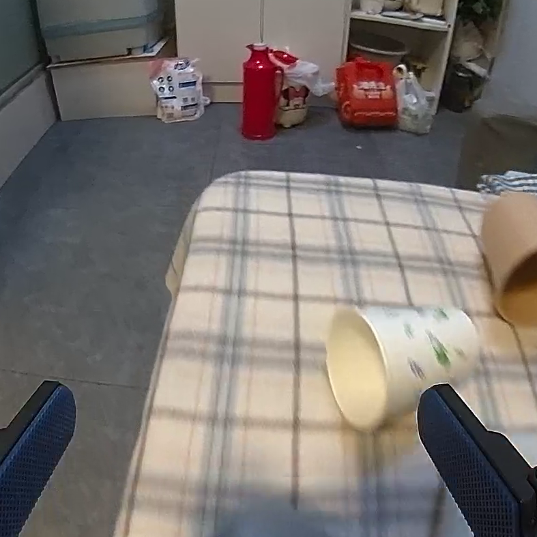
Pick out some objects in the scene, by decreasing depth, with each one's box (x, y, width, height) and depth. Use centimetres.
1. red bag: [336, 57, 62, 70]; 150.9 cm
2. red thermos: [241, 44, 42, 96]; 134.9 cm
3. white floral paper cup: [326, 306, 154, 125]; 21.8 cm

